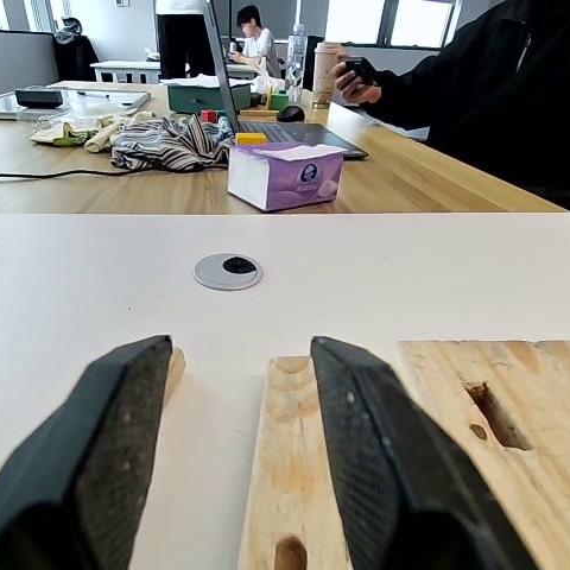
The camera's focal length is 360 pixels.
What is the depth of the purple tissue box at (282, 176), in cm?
48.9
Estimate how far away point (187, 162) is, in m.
0.59
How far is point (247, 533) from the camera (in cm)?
12.4
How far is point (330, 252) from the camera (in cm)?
34.3
